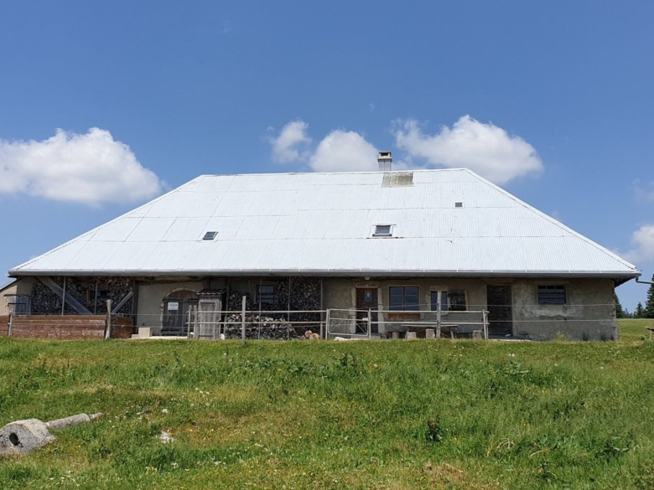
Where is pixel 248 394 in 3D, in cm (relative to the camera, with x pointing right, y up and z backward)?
(-142, -272, -1189)

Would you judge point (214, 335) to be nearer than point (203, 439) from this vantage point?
No

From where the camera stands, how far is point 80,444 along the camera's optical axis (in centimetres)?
898

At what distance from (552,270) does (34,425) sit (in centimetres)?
1757

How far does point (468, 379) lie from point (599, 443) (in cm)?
426

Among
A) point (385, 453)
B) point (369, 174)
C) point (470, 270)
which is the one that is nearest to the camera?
point (385, 453)

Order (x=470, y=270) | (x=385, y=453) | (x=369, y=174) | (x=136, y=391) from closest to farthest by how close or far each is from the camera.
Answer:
(x=385, y=453) < (x=136, y=391) < (x=470, y=270) < (x=369, y=174)

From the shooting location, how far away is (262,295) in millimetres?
25566

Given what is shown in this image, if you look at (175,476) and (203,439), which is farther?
(203,439)

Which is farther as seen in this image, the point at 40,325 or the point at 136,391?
the point at 40,325

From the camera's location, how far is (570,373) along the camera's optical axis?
1299 centimetres

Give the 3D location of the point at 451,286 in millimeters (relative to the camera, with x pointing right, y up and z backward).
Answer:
(4555, -1506, -24070)

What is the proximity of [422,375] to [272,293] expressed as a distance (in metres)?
13.1

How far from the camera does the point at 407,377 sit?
13097mm

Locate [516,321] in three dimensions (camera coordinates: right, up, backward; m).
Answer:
(6.49, -2.62, -22.62)

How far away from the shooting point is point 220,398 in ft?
38.2

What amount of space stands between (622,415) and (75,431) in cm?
801

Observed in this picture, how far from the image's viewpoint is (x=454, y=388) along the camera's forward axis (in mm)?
11933

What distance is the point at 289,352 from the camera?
1793cm

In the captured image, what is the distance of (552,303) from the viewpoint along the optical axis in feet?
76.9

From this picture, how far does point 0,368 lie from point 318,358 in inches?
299

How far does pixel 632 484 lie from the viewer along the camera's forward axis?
22.5ft

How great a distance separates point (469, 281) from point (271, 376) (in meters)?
12.3
